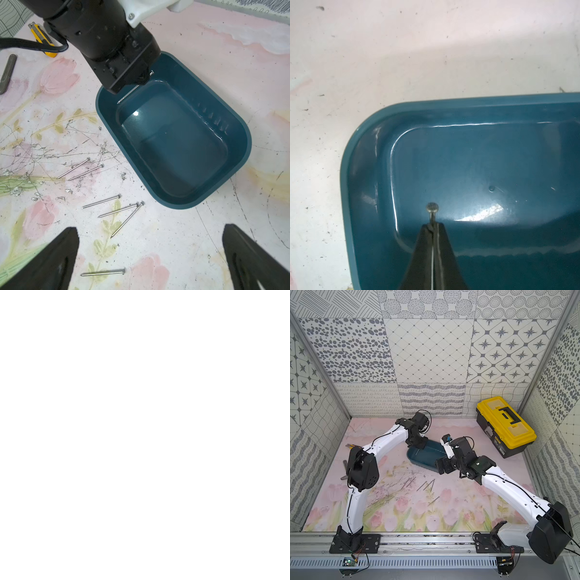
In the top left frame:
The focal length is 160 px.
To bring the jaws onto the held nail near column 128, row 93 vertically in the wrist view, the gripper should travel 17 millimetres up.
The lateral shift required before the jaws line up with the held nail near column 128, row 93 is 46 millimetres to the left.
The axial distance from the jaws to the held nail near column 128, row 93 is 293 millimetres.
